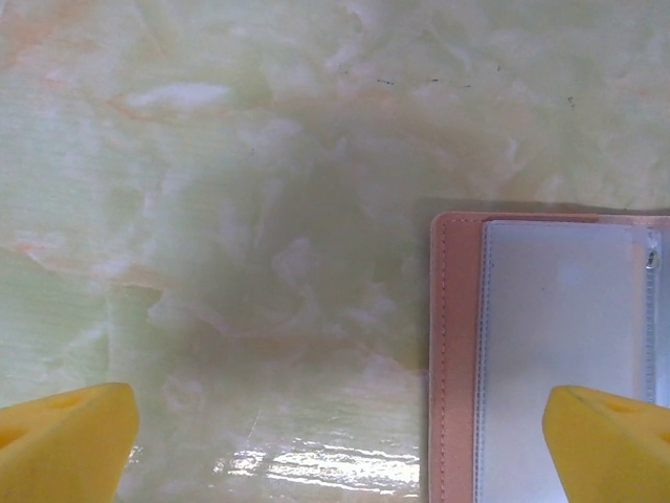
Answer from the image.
I want to know how far pixel 597,320 is from pixel 17,442. I need it in millimeters. Tell me briefly. -> Approximately 157 millimeters.
I want to know how far pixel 422,482 is from pixel 138,161. I need it in millimeters. Tell me briefly. -> Approximately 139 millimeters.
I want to know how far pixel 387,109 is from pixel 325,484. I need it in millimeters. Tell me briefly. -> Approximately 125 millimeters.
depth of pixel 17,442
I need it in millimeters. Answer in a sentence. -> It's roughly 64 millimeters from the lens.
How far does pixel 387,109 lie from the point of view of this shot? I need it in millimeters. Tell me briefly. -> 136 millimeters from the camera.
